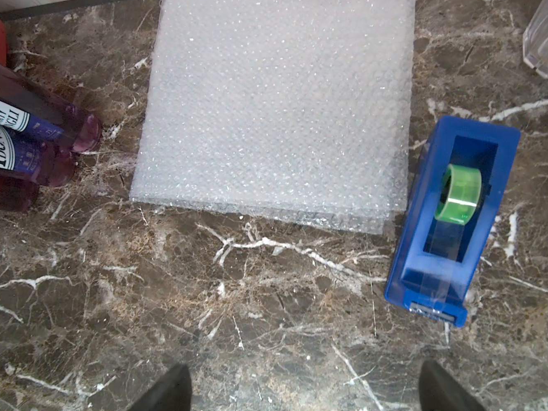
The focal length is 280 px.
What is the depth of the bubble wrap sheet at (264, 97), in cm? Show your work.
Actual size ≈ 30.7 cm
Opposite edges: (149, 93), (409, 104)
Size in the image = √((409 - 149)² + (104 - 93)²) = 260 px
Distance from the camera = focal length · actual size / size in the image = 280 · 30.7 / 260 = 33.1 cm
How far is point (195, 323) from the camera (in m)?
0.308
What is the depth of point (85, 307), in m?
0.339
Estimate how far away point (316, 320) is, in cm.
28.3
